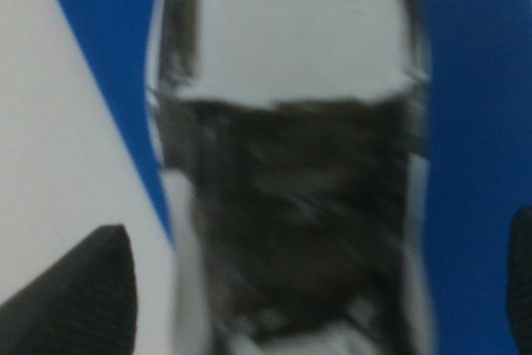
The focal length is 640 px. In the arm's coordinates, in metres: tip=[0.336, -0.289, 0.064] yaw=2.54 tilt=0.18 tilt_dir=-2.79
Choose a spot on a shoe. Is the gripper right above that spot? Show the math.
Shoe: pixel (281, 57)
Going straight down, the gripper lands at: (337, 257)
Gap right in the picture ≈ -0.009 m
Gap up in the picture ≈ 0.040 m
Picture right, in the arm's axes = (cos(yaw), sin(yaw)) = (cos(2.54), sin(2.54)) = (-0.824, 0.566)
Picture up, in the arm's axes = (-sin(yaw), cos(yaw)) = (-0.566, -0.824)
Move = gap right * picture right + gap up * picture up = -0.009 * (-0.824, 0.566) + 0.040 * (-0.566, -0.824) = (-0.015, -0.038) m
New position = tip + move = (0.336, -0.289) + (-0.015, -0.038) = (0.321, -0.327) m
Length of the move = sqrt((-0.015)^2 + (-0.038)^2) = 0.041 m
Lined up (within 0.02 m)? 0.041 >= 0.02, so no
